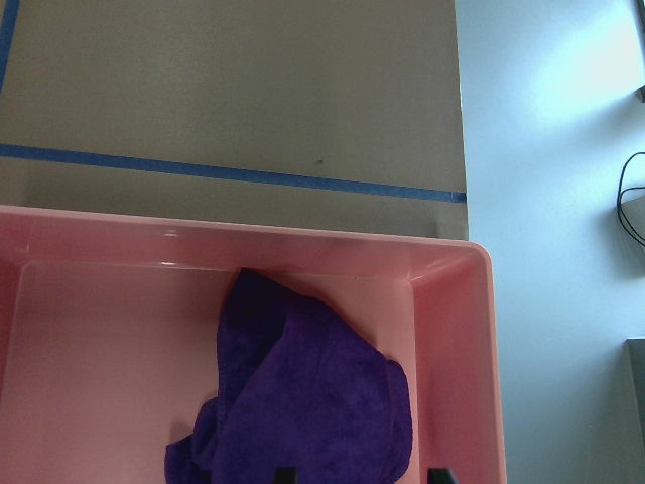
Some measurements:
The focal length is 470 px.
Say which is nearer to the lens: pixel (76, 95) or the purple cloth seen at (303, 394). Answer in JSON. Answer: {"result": "purple cloth seen at (303, 394)"}
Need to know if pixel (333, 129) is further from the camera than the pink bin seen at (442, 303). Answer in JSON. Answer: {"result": true}
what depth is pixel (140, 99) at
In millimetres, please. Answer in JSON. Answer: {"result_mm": 387}
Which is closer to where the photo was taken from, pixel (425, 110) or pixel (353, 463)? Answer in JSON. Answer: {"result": "pixel (353, 463)"}
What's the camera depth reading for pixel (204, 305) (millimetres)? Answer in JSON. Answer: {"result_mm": 361}
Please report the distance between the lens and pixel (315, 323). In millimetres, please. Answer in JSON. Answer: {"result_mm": 342}
